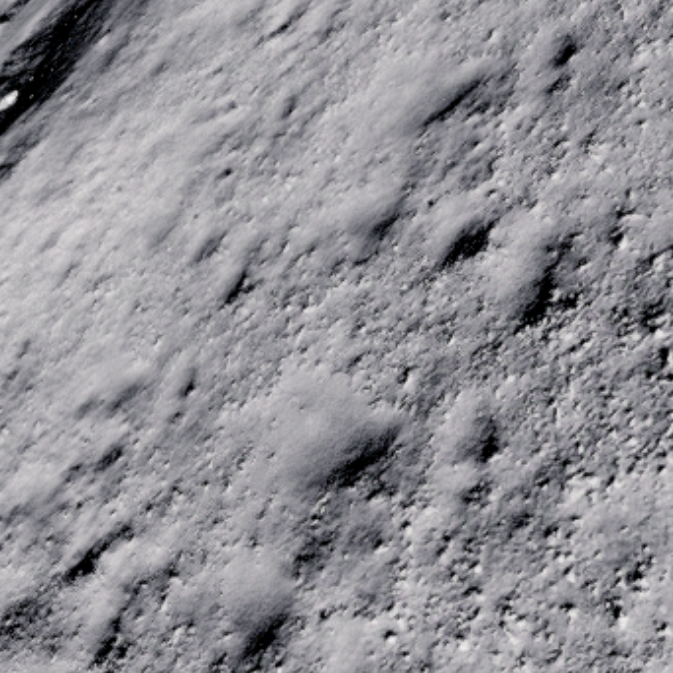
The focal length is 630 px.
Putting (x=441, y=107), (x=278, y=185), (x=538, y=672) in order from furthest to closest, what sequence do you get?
(x=278, y=185), (x=441, y=107), (x=538, y=672)

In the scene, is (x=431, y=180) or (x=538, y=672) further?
(x=431, y=180)

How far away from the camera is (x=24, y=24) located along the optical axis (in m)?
19.8

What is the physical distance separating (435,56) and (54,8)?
16003 mm

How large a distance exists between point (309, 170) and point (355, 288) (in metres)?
2.13

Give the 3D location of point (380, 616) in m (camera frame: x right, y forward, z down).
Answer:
(0.40, 5.58, 2.31)

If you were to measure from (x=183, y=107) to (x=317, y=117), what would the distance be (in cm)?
331

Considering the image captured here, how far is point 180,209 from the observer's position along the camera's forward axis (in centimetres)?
968

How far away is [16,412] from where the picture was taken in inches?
400

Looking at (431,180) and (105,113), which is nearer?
(431,180)

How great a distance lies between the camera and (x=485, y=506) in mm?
5294

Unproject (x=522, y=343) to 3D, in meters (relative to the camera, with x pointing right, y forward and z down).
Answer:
(1.67, 5.52, 0.04)

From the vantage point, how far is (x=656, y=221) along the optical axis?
16.7 feet

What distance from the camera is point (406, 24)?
7932mm

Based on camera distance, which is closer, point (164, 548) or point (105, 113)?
point (164, 548)

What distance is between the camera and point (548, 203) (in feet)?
19.0

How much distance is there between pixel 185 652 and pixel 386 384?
3291 millimetres

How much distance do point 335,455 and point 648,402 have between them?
2.99 m

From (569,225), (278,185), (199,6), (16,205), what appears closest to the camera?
(569,225)

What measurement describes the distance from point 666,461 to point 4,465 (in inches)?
353

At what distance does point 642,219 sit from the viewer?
517cm

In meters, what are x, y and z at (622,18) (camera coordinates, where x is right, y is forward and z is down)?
(2.93, 5.88, -3.25)

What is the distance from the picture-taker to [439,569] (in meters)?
5.38
